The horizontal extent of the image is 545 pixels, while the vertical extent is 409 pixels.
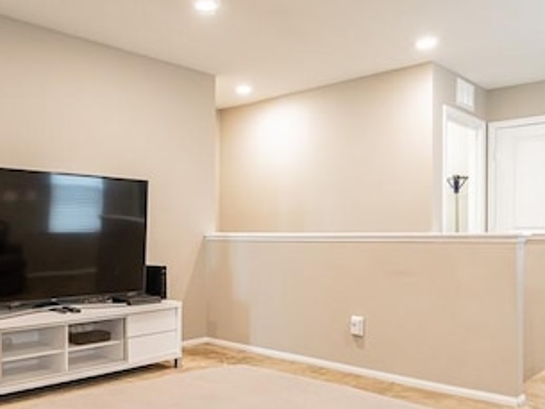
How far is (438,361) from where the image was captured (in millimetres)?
3455

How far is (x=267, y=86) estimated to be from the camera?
5.32 meters

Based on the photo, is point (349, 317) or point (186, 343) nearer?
point (349, 317)

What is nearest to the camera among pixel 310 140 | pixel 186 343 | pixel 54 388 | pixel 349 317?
pixel 54 388

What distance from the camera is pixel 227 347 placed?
4520 mm

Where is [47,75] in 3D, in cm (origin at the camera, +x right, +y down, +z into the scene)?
(-156, -88, 366)

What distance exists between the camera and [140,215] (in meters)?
3.78

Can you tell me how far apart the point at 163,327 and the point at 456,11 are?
2874mm

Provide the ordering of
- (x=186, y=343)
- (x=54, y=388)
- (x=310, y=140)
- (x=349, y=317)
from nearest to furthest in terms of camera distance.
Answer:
1. (x=54, y=388)
2. (x=349, y=317)
3. (x=186, y=343)
4. (x=310, y=140)

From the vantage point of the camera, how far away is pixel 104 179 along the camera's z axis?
3577mm

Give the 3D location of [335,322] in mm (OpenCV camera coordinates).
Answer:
(433, 855, 3920)

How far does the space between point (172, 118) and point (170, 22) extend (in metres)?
0.99

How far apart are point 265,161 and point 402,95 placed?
157 cm

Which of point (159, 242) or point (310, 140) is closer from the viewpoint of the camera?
point (159, 242)

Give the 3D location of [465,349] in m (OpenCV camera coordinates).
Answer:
(1.14, 0.88, 3.35)

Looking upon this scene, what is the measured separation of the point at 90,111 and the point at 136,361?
1.83m

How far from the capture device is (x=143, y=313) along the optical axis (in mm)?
3641

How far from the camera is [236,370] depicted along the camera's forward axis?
74.7 inches

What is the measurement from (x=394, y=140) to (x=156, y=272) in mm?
2364

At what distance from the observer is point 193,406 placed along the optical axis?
1.47 m

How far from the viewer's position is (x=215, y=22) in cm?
374

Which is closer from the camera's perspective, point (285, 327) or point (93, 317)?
point (93, 317)

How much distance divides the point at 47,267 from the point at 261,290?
1748 millimetres
